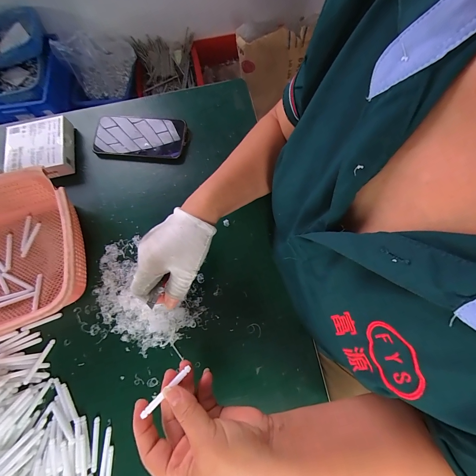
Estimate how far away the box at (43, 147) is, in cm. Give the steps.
Edges: (4, 146), (74, 146)
Actual size: about 12.0 cm
Apparent size = 74 - 4 = 70 px
Focal length: about 240 px
Depth = focal length * actual size / apparent size = 240 * 12.0 / 70 = 41.1 cm
